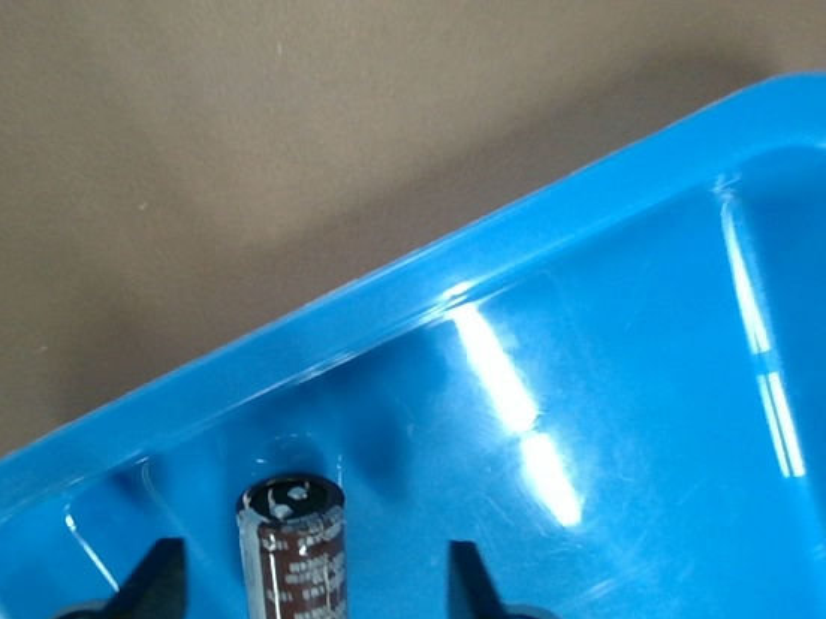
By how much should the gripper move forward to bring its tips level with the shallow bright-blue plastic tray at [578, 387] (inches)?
0.4 inches.
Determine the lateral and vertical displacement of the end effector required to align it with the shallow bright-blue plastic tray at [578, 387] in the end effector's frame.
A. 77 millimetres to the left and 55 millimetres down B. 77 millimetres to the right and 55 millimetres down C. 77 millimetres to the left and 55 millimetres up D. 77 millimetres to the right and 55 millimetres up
D.
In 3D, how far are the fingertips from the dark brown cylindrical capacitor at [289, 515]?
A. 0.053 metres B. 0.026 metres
B.
